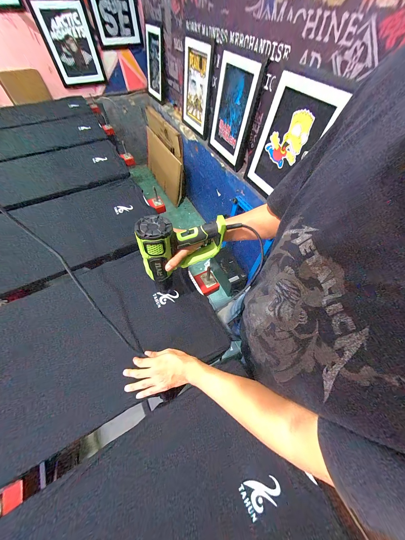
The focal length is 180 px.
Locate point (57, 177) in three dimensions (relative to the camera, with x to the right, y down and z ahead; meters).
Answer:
(-1.051, -0.667, 1.314)

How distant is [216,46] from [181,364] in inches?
67.81

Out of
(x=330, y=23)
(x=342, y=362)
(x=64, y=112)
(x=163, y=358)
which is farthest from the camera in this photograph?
(x=64, y=112)

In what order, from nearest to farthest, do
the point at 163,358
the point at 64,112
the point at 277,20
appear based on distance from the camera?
1. the point at 163,358
2. the point at 277,20
3. the point at 64,112

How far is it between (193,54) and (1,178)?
4.981 ft

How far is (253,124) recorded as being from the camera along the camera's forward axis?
3.362ft

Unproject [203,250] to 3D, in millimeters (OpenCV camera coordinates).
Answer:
(4, -50, 476)

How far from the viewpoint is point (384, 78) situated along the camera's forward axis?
1.804ft

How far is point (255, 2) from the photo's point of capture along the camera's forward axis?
797 millimetres

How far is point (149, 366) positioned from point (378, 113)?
1.03 m

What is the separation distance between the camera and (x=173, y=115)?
1.86 meters

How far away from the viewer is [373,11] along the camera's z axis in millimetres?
531

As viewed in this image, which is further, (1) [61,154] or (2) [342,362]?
(1) [61,154]

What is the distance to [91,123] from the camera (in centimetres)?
171.0

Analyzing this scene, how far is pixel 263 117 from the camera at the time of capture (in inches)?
38.28

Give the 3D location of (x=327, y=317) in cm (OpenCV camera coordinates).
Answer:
(13.4, 5.1, 19.5)

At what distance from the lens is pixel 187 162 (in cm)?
172.2

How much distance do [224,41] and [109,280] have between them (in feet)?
4.80

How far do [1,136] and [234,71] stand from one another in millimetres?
1675

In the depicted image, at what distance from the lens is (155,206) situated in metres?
0.90

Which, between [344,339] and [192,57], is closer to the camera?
[344,339]

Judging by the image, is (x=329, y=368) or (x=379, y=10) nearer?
(x=329, y=368)

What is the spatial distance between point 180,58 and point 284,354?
7.488ft
